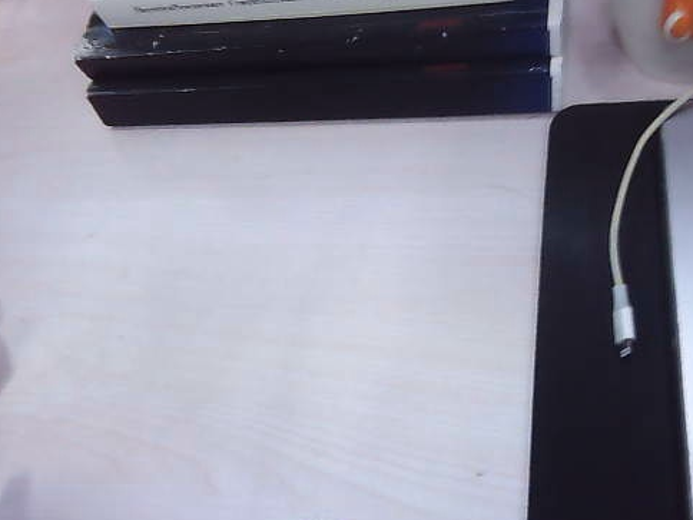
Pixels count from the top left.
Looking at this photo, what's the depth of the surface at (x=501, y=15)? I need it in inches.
Looks like 13.4 in.

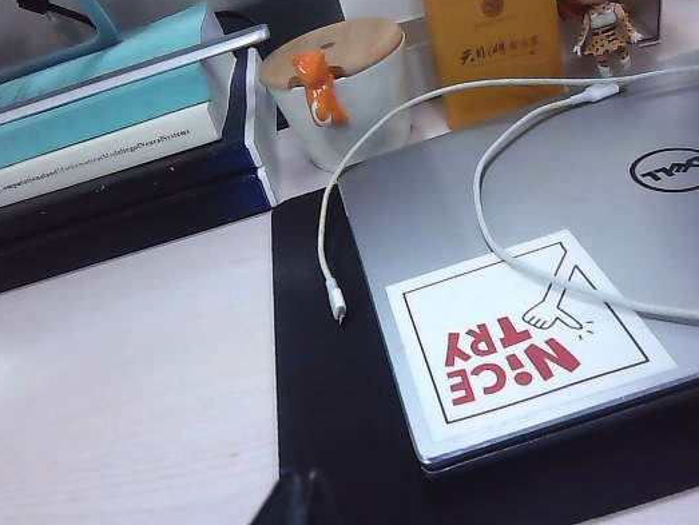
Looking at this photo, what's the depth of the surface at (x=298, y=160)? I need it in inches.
Looks like 19.0 in.

